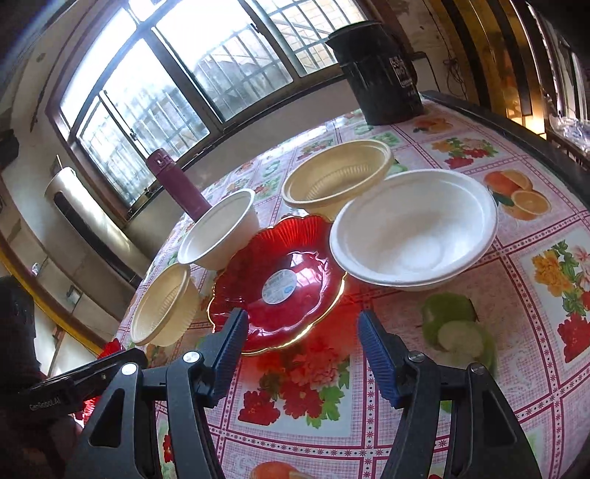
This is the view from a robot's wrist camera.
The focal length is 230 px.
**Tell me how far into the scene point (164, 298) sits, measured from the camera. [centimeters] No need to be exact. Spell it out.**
thirty-three centimetres

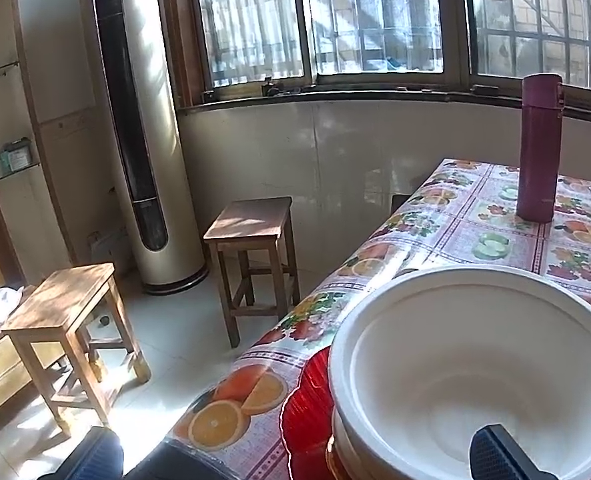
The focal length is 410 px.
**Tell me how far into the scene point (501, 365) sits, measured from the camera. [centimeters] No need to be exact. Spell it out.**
twenty-one centimetres

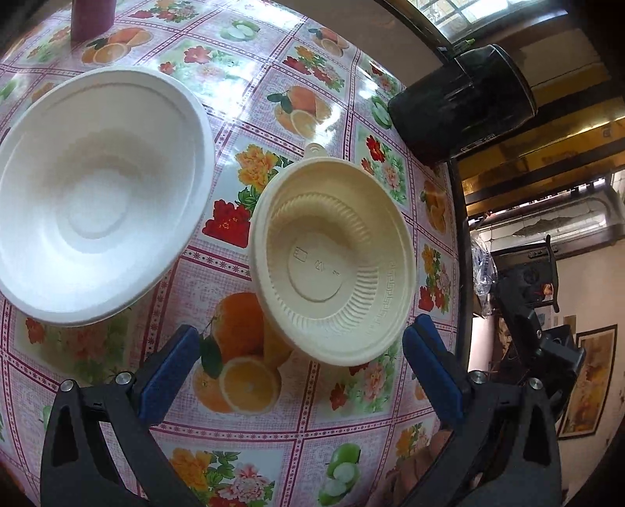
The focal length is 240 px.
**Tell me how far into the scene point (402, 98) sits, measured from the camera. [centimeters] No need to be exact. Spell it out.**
thirty-one centimetres

